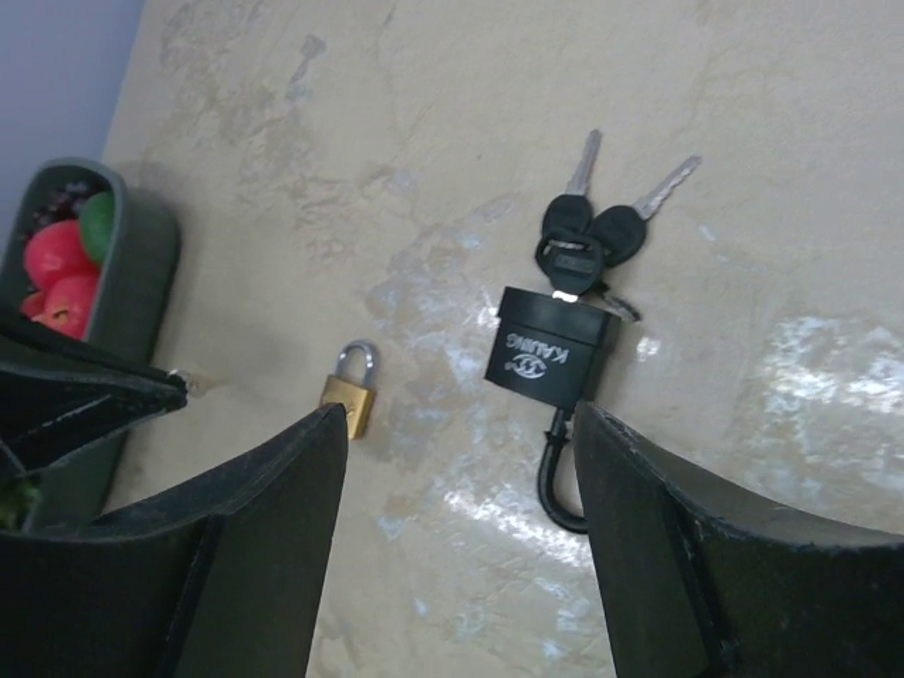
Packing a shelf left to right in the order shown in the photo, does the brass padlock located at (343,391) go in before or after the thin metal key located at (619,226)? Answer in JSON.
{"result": "before"}
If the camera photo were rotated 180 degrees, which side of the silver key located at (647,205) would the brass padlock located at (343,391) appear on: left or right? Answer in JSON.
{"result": "right"}
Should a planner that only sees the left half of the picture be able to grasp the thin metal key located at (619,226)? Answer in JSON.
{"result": "no"}
